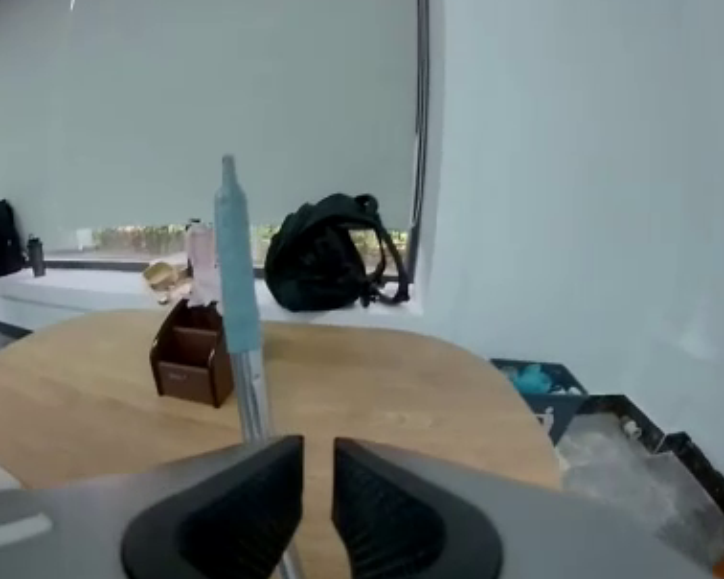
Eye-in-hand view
Estimate, in the real 3D scene, the distance from the spot at pixel (475, 255) to the spot at pixel (395, 133). Report lengths in inches. About 20.4 inches, straight-line.
Range to the spot at pixel (351, 349) (inches)? Close to 20.8 inches.
Which of the spot at pixel (104, 468) and the spot at pixel (186, 160) is the camera farther from? The spot at pixel (186, 160), it's more distant.
The spot at pixel (288, 278) and the spot at pixel (401, 361): which one is nearer to the camera? the spot at pixel (401, 361)
Who's closer to the camera, the spot at pixel (475, 255) or the spot at pixel (395, 133)? Pretty sure it's the spot at pixel (475, 255).
Can you estimate how far the spot at pixel (401, 361) is from the spot at pixel (186, 160) (inches)? About 43.2 inches.
